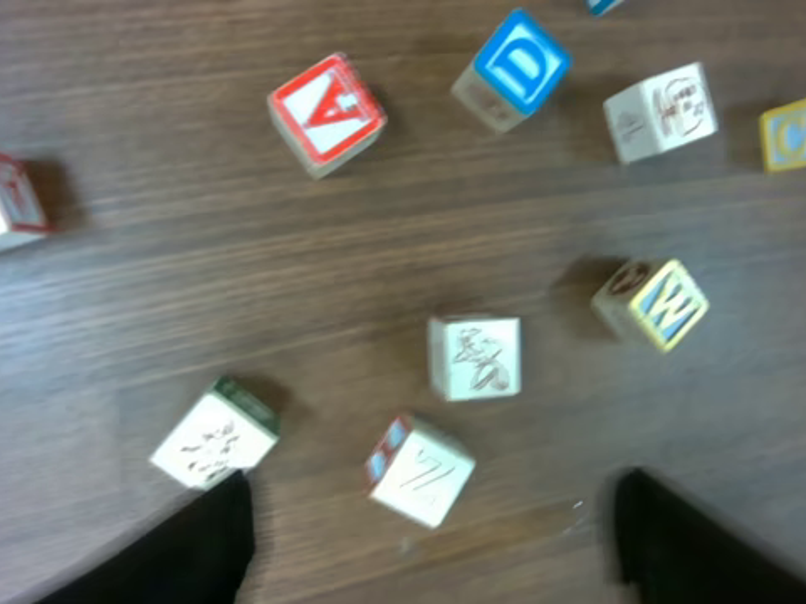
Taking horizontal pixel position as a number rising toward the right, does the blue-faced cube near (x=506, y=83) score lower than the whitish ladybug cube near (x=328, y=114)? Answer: No.
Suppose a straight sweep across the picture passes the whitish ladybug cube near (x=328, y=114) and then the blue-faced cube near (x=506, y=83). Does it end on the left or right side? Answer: Right.
